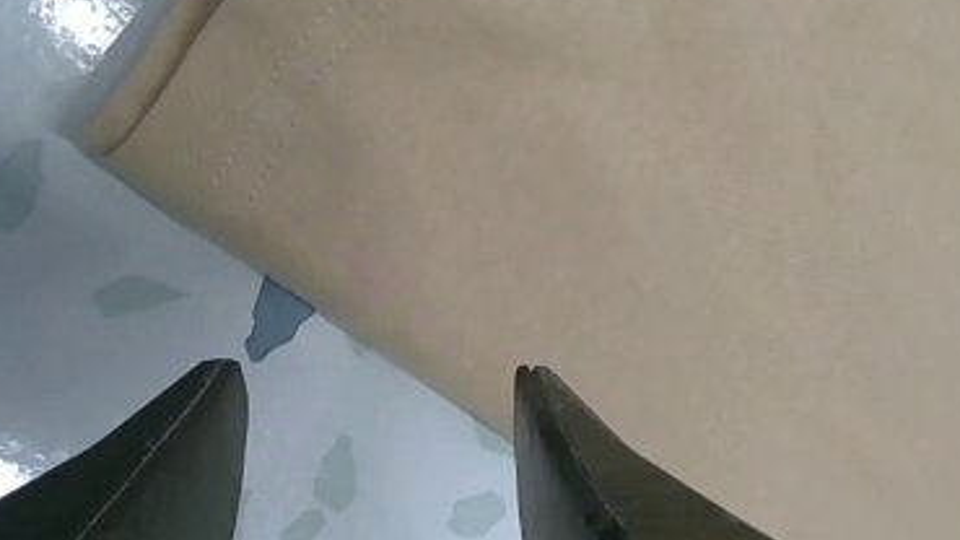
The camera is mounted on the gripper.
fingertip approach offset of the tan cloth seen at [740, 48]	0.102 m
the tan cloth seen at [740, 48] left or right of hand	Right
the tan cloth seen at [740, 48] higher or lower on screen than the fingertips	Higher
